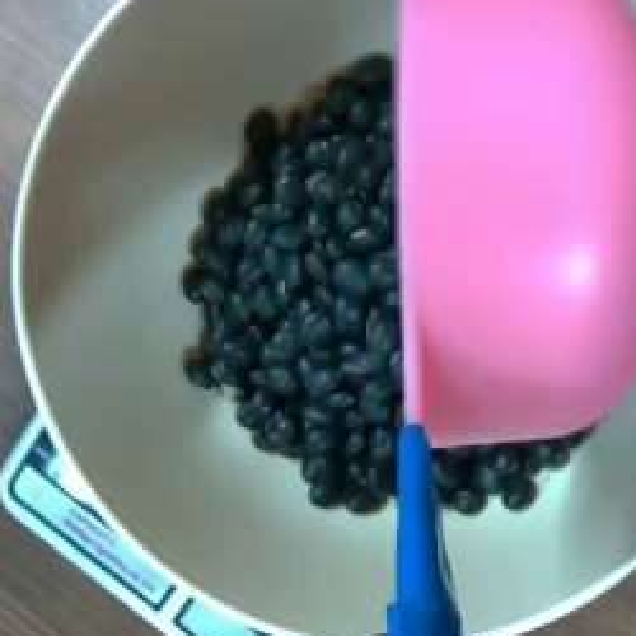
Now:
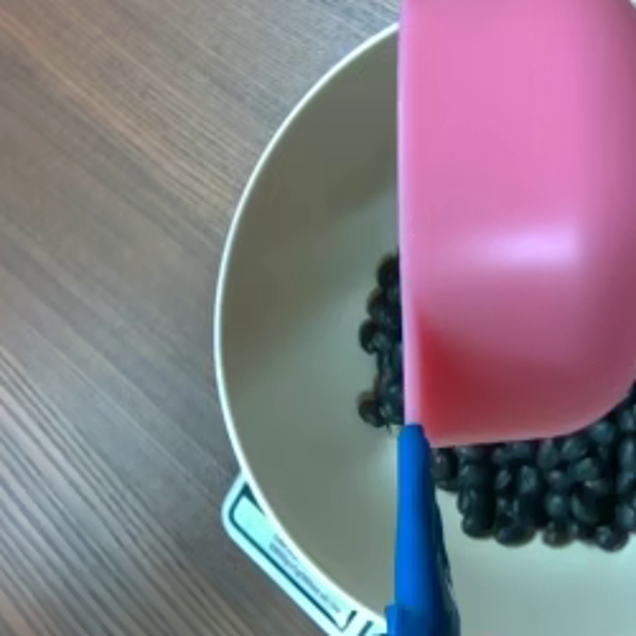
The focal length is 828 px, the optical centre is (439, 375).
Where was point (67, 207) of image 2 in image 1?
out of view
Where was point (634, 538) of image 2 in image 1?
[495, 501]
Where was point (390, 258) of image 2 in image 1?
[219, 194]
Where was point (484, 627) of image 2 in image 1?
[356, 612]
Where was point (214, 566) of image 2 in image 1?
out of view
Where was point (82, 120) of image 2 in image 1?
out of view
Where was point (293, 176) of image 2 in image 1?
[110, 91]
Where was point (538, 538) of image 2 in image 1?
[390, 505]
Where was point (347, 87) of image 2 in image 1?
out of view
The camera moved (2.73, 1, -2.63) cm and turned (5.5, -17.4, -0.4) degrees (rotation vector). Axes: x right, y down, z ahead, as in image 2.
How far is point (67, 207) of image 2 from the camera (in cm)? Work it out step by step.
Same point in image 1: out of view, so can't triangulate
Estimated depth ≈ 39.3 cm
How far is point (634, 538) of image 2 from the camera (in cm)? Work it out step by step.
Same point in image 1: (495, 501)
Lens distortion: small
Corrected for the turn = (495, 501) rotated by (-5.5, 17.4, 0.4) degrees = (764, 598)
Shift in x = 764 - 634 = 130 px
Pixels from centre = 764 - 439 = 325 px
Depth = (focal length · move right - pixels from centre · move ahead) / shift = (828 · 2.73 - 325 · (-2.63)) / 130 = (2260.44 - (-854.75)) / 130 = 3115.19 / 130 = 24.0 cm
